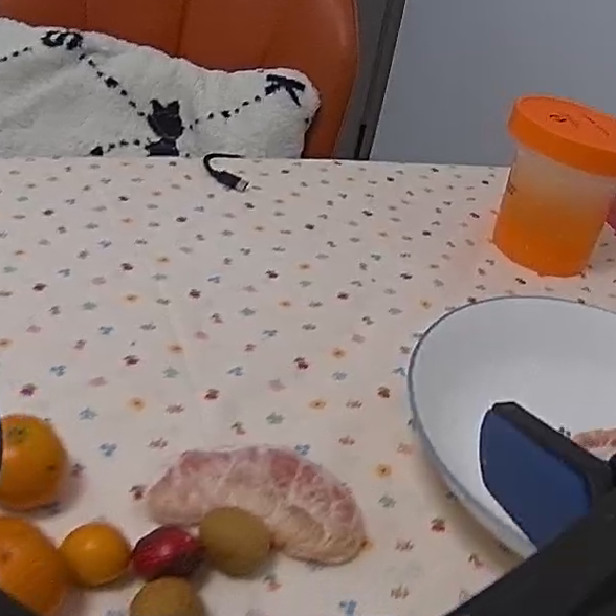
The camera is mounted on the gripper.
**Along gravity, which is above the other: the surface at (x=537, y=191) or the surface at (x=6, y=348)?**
The surface at (x=537, y=191).

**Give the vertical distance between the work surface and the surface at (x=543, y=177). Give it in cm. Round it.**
7 cm.

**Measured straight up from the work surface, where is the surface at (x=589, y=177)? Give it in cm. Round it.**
8 cm.

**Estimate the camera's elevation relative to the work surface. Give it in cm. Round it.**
25 cm.

